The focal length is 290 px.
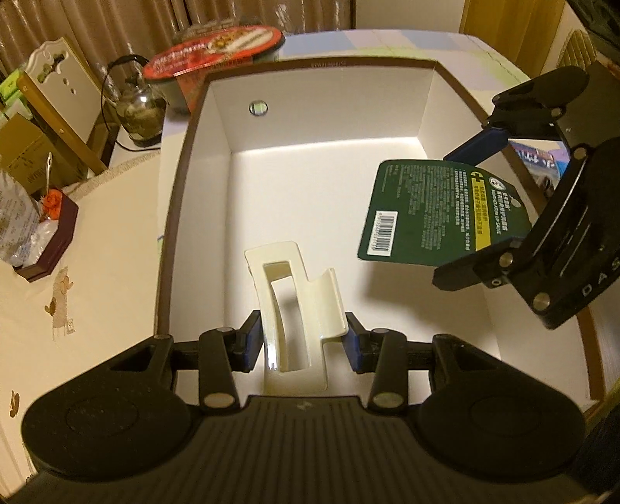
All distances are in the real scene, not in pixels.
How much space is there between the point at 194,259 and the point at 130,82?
0.92m

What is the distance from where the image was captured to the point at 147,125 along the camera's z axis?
2.625ft

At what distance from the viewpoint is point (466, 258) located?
125 millimetres

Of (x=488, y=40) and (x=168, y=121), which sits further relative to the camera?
(x=488, y=40)

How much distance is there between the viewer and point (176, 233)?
158 millimetres

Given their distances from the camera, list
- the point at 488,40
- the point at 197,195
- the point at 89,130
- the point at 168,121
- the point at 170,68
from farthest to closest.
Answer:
the point at 89,130 → the point at 488,40 → the point at 168,121 → the point at 170,68 → the point at 197,195

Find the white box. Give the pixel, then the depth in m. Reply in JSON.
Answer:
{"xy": [216, 162], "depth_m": 0.264}

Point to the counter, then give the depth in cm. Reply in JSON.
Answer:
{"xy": [112, 232], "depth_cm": 62.7}

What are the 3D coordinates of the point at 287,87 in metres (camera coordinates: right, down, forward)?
(-0.017, -0.165, 0.264)

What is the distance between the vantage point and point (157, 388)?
0.06m

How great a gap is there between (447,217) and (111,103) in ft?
3.86

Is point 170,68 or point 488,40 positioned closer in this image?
point 170,68

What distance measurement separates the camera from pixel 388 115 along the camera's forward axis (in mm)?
304

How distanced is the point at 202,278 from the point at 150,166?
2.241 ft

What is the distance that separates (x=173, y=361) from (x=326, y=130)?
0.997ft

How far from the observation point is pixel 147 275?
56.6 centimetres

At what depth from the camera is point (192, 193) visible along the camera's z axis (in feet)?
0.63

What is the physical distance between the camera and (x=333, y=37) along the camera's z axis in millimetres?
504

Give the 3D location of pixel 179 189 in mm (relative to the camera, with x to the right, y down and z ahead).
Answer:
(-80, -38, 172)

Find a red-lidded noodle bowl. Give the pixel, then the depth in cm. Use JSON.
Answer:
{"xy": [216, 50], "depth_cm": 31.2}
